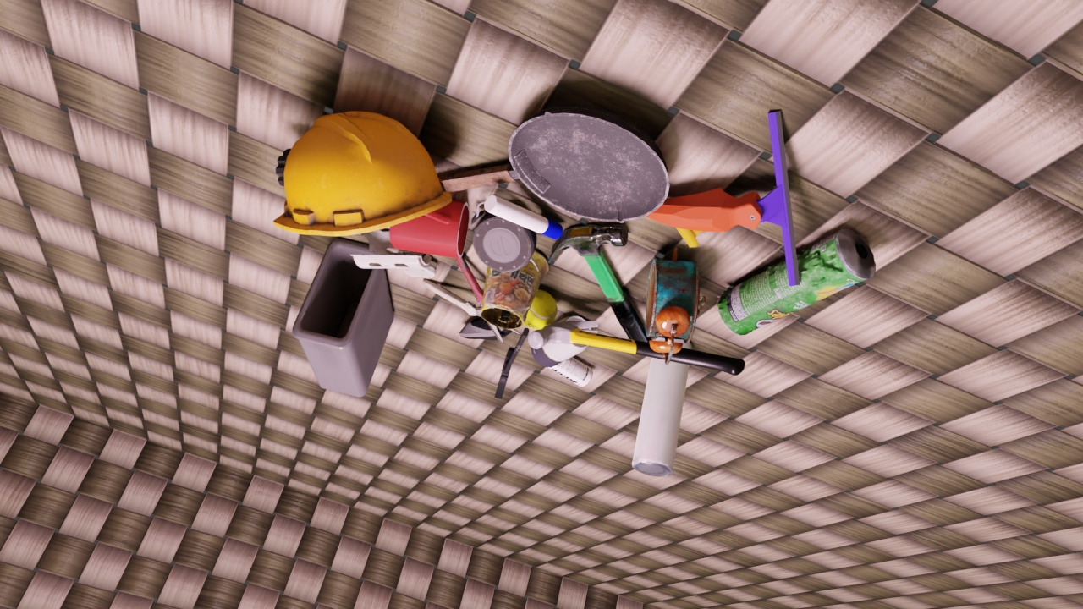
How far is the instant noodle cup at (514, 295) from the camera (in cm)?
119.2
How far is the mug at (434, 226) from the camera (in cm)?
109.7
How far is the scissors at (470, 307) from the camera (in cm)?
129.9
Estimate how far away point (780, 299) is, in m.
1.01
